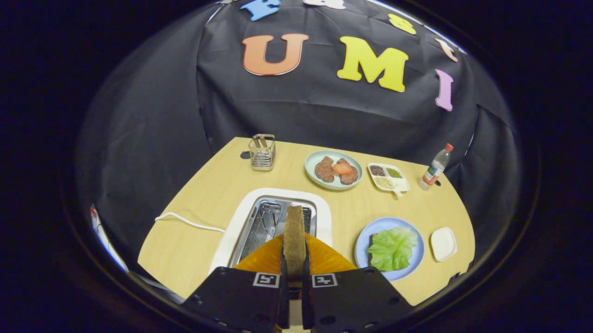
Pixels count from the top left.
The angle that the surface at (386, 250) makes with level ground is 11°.
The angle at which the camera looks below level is 37°.
